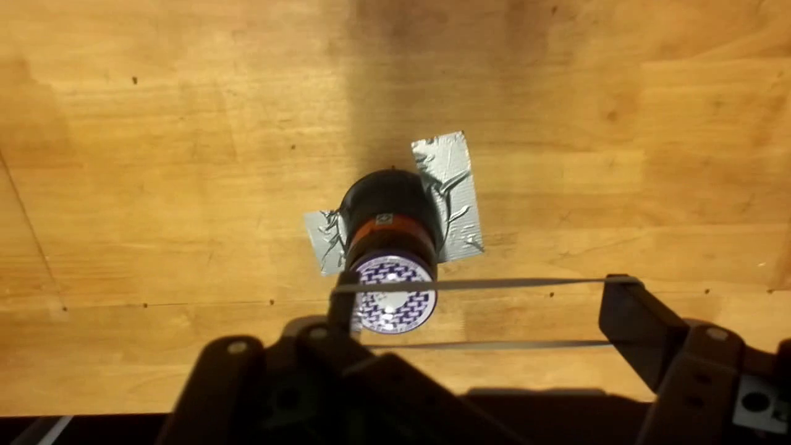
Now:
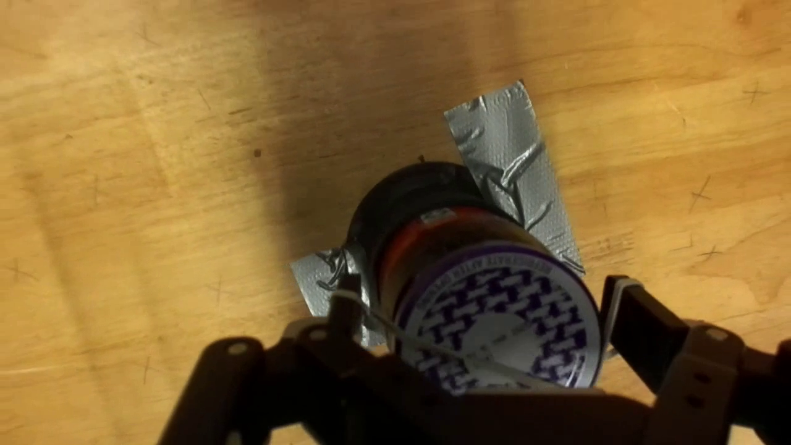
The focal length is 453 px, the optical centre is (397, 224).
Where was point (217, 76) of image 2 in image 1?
[275, 98]
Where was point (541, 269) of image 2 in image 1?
[413, 267]
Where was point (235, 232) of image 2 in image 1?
[273, 190]
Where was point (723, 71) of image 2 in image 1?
[594, 147]
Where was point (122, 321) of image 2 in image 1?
[200, 229]
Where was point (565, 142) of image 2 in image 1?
[484, 173]
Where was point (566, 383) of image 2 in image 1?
[418, 313]
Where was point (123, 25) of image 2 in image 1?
[223, 58]
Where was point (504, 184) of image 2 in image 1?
[441, 191]
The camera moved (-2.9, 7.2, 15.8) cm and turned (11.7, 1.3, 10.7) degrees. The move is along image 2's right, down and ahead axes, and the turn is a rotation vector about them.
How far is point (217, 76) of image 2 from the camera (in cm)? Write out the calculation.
Match in image 1: (275, 98)
Lens distortion: small
With the camera's turn undone = (275, 98) rotated by (-11.7, -1.3, -10.7) degrees = (255, 217)
Disparity in y = 217 - 76 = 141 px
Pixels from centre = 217 - 224 = -7 px
Depth = (focal length * move down - pixels from centre * move ahead) / disparity = (453 * 7.2 - (-7) * 15.8) / 141 = (3261.6 - (-110.6)) / 141 = 3372.2 / 141 = 23.9 cm
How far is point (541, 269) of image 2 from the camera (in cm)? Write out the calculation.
Match in image 1: (413, 267)
Lens distortion: small
With the camera's turn undone = (413, 267) rotated by (-11.7, -1.3, -10.7) degrees = (420, 360)
Disparity in x = 420 - 541 = -121 px
Pixels from centre = 420 - 397 = 23 px
Depth = (focal length * move right - pixels from centre * move ahead) / disparity = (453 * (-2.9) - 23 * 15.8) / (-121) = (-1313.7 - 363.4) / (-121) = -1677.1 / (-121) = 13.9 cm
